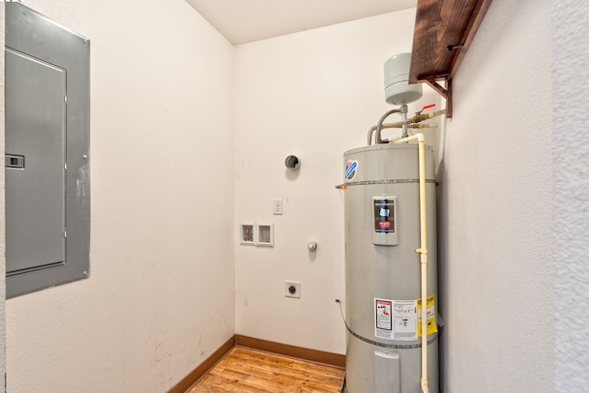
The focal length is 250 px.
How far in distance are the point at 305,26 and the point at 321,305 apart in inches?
81.2

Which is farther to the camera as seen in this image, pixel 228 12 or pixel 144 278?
pixel 228 12

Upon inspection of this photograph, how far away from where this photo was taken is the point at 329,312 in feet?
5.97

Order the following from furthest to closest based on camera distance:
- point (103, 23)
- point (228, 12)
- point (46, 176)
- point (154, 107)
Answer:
1. point (228, 12)
2. point (154, 107)
3. point (103, 23)
4. point (46, 176)

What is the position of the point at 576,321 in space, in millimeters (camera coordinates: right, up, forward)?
(273, -121, 245)

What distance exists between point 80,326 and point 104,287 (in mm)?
159

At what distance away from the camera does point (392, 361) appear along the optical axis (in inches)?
48.3

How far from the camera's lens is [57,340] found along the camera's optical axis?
0.93 meters

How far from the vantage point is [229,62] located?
204cm

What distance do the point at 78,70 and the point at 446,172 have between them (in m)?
1.74

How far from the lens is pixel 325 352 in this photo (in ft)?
5.94

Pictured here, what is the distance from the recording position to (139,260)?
1.27 m

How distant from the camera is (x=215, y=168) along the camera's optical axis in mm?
1863

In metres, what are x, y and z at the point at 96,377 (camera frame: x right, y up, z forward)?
(-0.86, -0.78, 1.06)

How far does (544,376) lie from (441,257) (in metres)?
0.97

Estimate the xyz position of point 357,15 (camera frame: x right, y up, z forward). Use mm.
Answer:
(436, 1253, 1729)

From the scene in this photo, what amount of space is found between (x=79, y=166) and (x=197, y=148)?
0.74 meters

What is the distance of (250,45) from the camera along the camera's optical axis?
2.04 m

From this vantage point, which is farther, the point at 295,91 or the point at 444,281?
the point at 295,91

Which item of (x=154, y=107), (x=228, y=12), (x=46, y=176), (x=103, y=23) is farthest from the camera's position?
(x=228, y=12)

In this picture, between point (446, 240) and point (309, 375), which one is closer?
point (446, 240)

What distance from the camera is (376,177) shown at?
126 cm

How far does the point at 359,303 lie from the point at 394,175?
2.27ft
